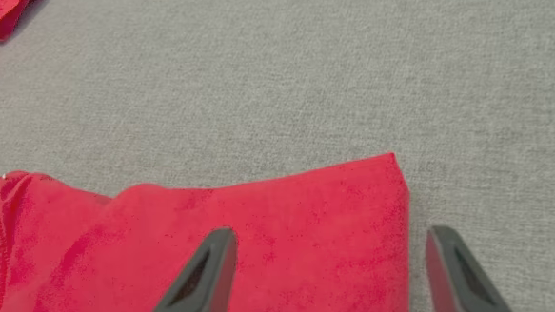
Pixel (410,84) is how far from pixel (446,188)?
A: 29.5 centimeters
B: 13.8 centimeters
C: 6.4 centimeters
Answer:
C
Quick one: depth of pixel (446,188)?
A: 8.6 centimeters
B: 18.6 centimeters
Answer:
B
How far do you reckon pixel (83,253) is from pixel (28,59)?
A: 12.8 centimeters
B: 26.4 centimeters
Answer:
B
Report the depth value at pixel (28,59).
A: 109.3 centimeters
B: 178.7 centimeters
C: 40.9 centimeters
D: 66.9 centimeters
Answer:
C
How far away from the viewer does pixel (410,84) sit?
A: 10.8 centimeters
B: 22.8 centimeters
C: 5.1 centimeters
Answer:
B
distance from camera to pixel (83,253)?
A: 10.2 centimeters
B: 20.7 centimeters
Answer:
B
